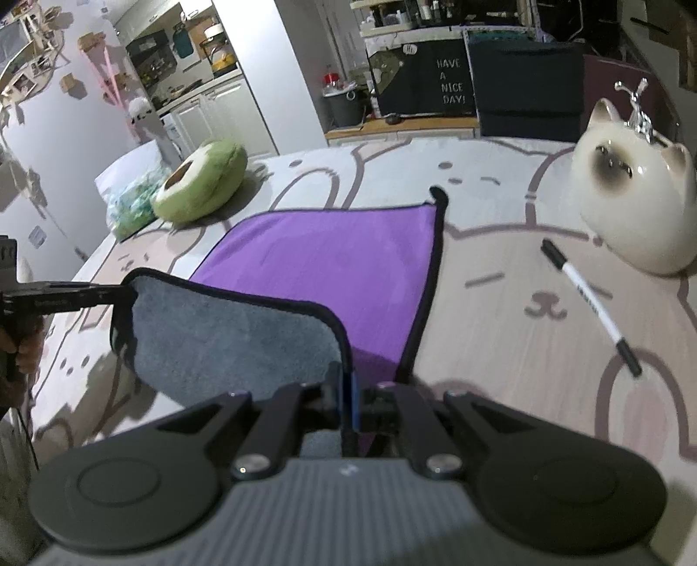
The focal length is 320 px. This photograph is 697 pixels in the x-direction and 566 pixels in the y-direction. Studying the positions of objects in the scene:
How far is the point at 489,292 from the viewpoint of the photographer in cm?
24.3

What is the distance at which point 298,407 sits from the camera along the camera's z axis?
0.280ft

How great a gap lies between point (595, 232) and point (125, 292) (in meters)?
0.456

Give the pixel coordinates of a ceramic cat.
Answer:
[636,196]

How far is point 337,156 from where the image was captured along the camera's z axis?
490mm

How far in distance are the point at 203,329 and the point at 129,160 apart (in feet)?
1.924

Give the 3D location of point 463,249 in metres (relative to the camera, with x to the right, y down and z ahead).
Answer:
(0.105, -0.043, 0.282)

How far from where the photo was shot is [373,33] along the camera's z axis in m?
1.432

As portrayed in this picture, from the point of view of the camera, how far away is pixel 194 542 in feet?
0.111

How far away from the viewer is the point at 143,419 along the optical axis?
252mm

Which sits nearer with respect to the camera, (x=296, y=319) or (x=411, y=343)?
(x=296, y=319)

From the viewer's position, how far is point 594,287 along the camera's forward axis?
0.211 m

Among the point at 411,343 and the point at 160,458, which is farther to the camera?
the point at 411,343

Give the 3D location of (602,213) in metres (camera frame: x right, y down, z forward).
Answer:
(0.229, -0.075, 0.219)

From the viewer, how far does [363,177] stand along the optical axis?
42.0cm

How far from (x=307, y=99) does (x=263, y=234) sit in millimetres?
1884

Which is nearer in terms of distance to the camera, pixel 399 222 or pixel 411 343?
pixel 411 343

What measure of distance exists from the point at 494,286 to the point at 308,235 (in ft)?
0.672

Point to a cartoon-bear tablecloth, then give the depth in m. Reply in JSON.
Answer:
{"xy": [501, 270], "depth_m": 0.254}
